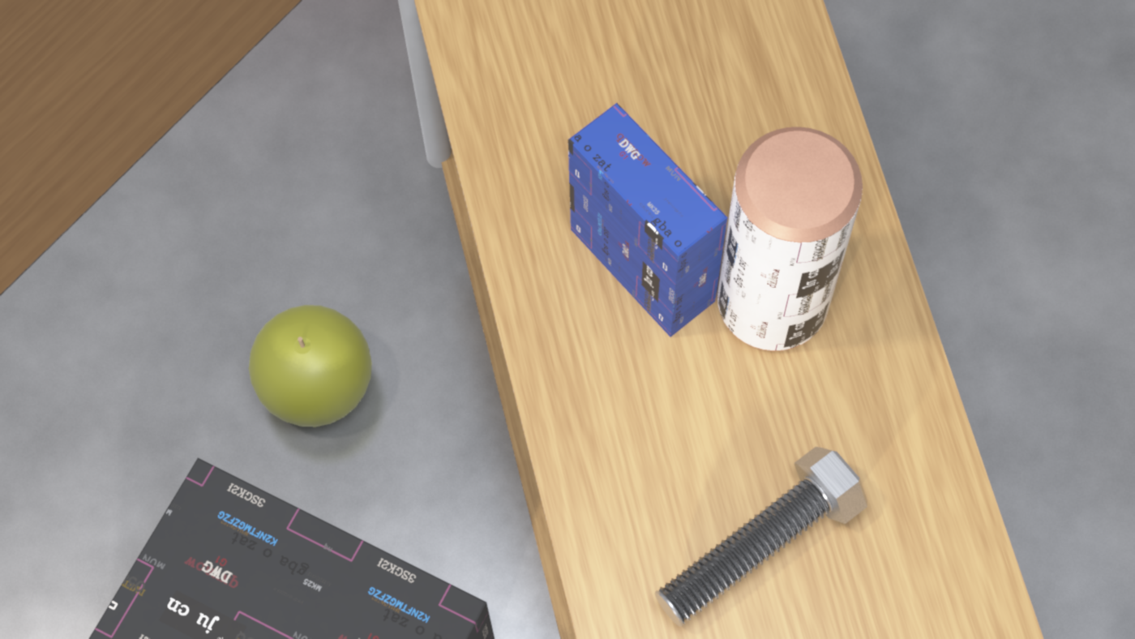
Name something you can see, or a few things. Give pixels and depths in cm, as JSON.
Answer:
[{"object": "can", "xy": [786, 236], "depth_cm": 79.6}]

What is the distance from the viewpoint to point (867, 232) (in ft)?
3.08

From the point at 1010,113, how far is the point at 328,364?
0.45 meters

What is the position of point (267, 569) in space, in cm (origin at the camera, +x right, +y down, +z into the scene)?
(-15.2, 12.7, 98.7)

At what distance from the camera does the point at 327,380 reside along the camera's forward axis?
3.496 ft

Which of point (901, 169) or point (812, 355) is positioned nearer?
point (812, 355)

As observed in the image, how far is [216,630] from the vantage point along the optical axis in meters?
0.98

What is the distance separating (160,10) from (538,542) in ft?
4.24

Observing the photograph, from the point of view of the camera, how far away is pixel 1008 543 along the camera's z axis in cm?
88.1

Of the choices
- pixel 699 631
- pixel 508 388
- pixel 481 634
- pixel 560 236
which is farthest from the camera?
pixel 508 388

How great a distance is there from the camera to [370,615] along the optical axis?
97.7 centimetres

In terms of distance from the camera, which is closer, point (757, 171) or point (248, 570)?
point (757, 171)

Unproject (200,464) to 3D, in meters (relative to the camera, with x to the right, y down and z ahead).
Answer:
(-0.191, 0.075, 1.008)

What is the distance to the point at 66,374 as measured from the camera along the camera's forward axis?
1130 millimetres

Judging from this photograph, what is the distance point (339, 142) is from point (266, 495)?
270mm

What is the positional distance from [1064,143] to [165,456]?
22.31 inches

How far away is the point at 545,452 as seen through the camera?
90.1 centimetres

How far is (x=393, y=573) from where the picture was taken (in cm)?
98.5
